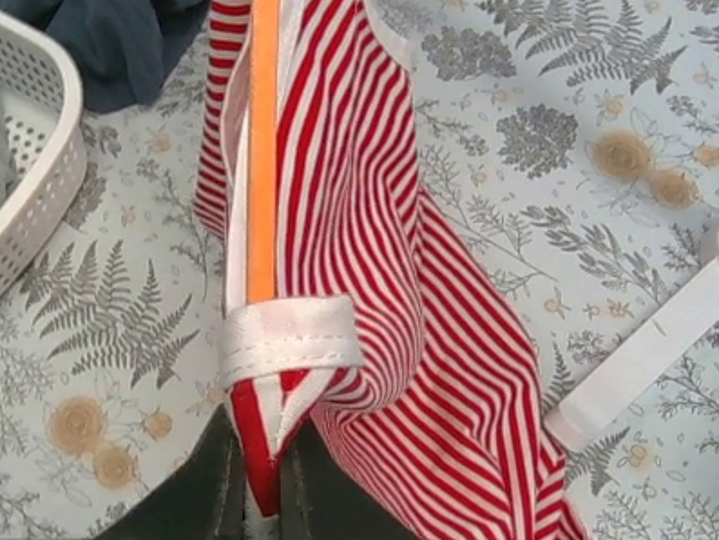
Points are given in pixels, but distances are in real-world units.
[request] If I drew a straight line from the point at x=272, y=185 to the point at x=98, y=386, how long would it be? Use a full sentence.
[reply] Measured point to point, the point at x=272, y=185 and the point at x=98, y=386 are 38.8 cm apart.
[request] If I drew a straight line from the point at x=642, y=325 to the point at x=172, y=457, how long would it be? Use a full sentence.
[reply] Measured point to point, the point at x=642, y=325 and the point at x=172, y=457 are 31.1 cm apart.
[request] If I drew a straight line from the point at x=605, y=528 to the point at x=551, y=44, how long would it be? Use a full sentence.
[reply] Measured point to point, the point at x=605, y=528 and the point at x=551, y=44 are 35.8 cm apart.
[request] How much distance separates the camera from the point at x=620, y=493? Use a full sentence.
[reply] The point at x=620, y=493 is at a depth of 44.1 cm.
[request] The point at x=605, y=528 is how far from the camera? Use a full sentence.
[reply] The distance between the camera and the point at x=605, y=528 comes out to 43.3 cm.
